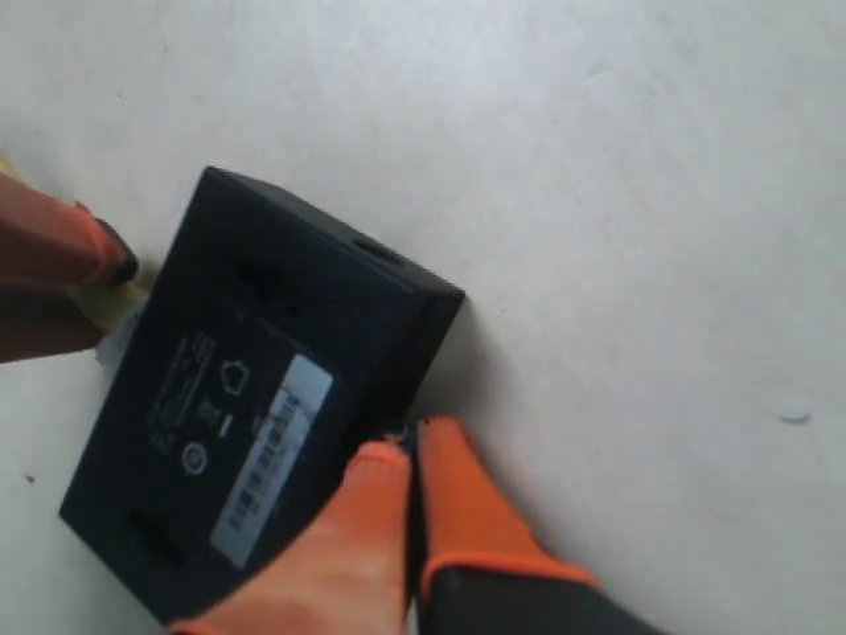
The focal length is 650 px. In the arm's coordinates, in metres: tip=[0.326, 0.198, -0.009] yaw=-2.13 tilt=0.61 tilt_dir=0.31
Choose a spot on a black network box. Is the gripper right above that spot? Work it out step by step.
Black network box: at (288, 336)
Spot straight below the gripper: (434, 457)
Gap right in the image ≈ -0.016 m
Gap up in the image ≈ 0.024 m
Image right, in the arm's axes = (cos(yaw), sin(yaw)) = (cos(-2.13), sin(-2.13)) = (-0.531, -0.848)
Image up, in the arm's axes = (-sin(yaw), cos(yaw)) = (0.848, -0.531)
Move = gap right * image right + gap up * image up = -0.016 * (-0.531, -0.848) + 0.024 * (0.848, -0.531) = (0.029, 0.001) m
Goal = tip + move = (0.326, 0.198) + (0.029, 0.001) = (0.355, 0.199) m
Length of the move = sqrt(0.029^2 + 0.001^2) = 0.029 m
Lined up (within 0.02 m)? 0.029 >= 0.02, so no
